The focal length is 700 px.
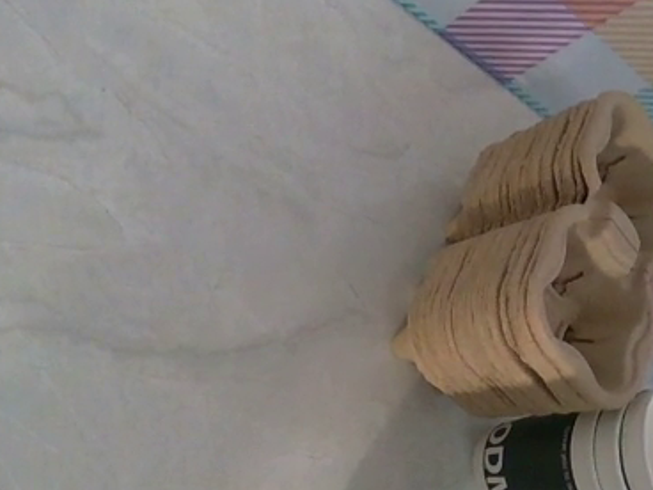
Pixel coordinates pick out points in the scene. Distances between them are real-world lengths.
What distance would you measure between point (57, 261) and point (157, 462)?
117 millimetres

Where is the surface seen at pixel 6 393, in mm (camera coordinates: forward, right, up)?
(331, -154, -71)

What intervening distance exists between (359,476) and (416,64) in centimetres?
33.1

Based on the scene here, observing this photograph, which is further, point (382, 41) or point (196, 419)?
point (382, 41)

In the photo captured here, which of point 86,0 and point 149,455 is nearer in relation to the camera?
point 149,455

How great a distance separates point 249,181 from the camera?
17.69 inches

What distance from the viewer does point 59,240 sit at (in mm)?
368

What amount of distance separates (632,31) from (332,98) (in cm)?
27.5

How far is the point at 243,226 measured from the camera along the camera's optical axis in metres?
0.437

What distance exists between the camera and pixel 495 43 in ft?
2.077

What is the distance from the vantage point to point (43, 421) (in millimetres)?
336

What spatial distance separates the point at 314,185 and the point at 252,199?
0.052 m

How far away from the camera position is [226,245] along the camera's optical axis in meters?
0.426

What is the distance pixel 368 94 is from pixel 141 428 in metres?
0.301

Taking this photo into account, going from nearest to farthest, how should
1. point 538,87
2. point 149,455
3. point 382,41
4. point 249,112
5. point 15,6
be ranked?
point 149,455 → point 15,6 → point 249,112 → point 382,41 → point 538,87

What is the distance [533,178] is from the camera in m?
0.451

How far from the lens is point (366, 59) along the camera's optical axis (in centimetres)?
54.6

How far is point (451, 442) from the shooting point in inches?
19.12

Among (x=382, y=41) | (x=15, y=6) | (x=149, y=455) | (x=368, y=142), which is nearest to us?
(x=149, y=455)

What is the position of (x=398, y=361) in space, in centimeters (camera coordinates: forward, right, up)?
(47.8, 5.0, -8.1)

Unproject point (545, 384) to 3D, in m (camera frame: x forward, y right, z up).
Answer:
(0.385, 0.123, -0.079)

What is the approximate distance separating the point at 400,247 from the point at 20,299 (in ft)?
0.865

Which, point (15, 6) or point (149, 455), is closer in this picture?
point (149, 455)
